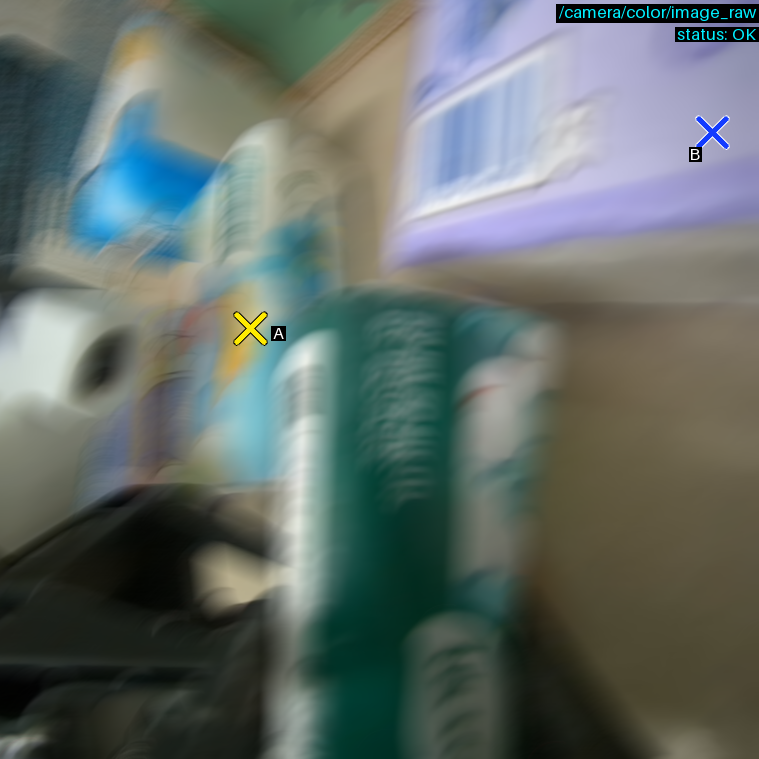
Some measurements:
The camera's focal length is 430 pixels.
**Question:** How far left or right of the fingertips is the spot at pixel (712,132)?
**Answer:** right 0.042 m

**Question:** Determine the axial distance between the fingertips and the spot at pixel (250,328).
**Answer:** 0.089 m

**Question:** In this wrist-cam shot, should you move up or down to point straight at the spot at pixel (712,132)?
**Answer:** up

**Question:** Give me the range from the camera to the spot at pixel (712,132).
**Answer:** 0.057 m

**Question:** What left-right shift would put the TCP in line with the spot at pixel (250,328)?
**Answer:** left 0.055 m

